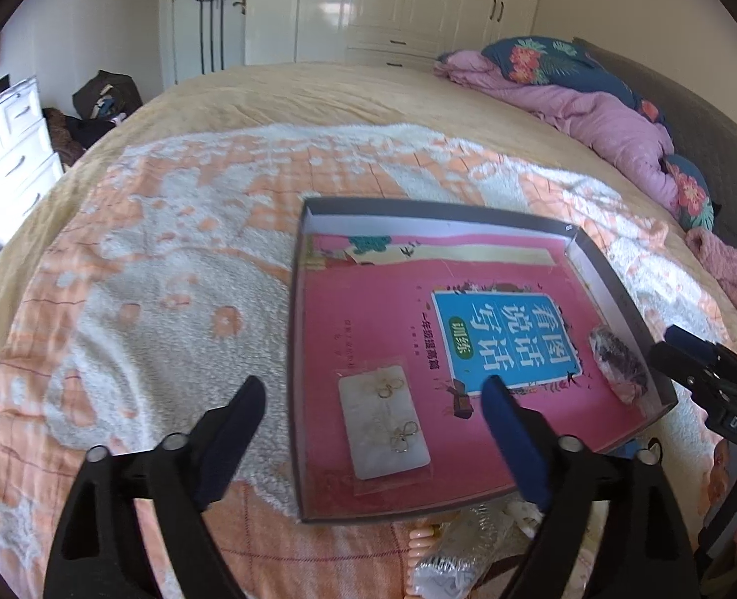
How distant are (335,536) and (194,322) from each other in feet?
0.54

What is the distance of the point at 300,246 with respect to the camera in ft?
0.68

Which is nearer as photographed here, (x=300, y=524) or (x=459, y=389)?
(x=300, y=524)

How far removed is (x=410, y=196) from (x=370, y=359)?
0.21 m

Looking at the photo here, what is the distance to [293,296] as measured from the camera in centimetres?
17.5

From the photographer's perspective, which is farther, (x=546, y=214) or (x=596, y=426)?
(x=546, y=214)

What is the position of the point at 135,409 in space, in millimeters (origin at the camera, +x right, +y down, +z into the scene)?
(-144, 67, 139)

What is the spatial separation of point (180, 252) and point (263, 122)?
361mm

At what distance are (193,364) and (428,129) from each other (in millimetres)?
459

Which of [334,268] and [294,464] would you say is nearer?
[294,464]

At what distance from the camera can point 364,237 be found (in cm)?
26.8

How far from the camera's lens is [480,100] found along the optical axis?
3.019 ft

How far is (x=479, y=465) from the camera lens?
15.2 centimetres

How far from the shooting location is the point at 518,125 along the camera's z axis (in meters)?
0.74

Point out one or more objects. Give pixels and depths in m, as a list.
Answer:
- pink book (372, 323): 0.208 m
- shallow grey box (296, 333): 0.170 m

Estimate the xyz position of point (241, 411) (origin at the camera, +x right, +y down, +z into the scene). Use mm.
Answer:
(-40, 35, 87)

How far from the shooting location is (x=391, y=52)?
6.015 ft

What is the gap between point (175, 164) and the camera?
13.22 inches
